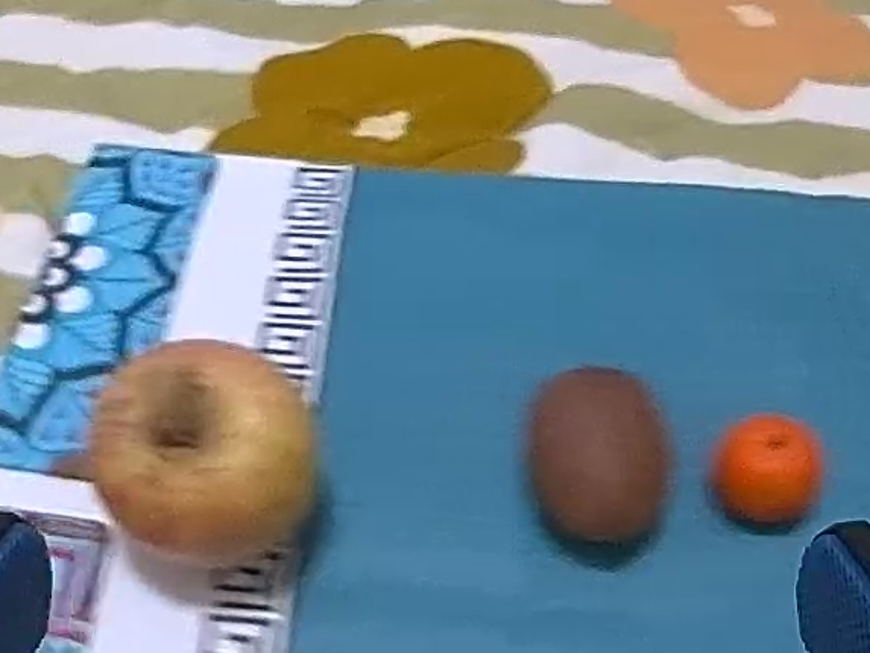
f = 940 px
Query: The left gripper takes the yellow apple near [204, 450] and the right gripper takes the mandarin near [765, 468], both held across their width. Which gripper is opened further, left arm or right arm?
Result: left arm
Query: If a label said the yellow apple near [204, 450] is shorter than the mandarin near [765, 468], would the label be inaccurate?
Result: yes
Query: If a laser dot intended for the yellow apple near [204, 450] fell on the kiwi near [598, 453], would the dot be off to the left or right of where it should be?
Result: right
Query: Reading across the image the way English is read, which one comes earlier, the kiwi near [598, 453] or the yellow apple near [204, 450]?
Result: the yellow apple
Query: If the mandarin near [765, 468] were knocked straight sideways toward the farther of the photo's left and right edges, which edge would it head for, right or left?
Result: left
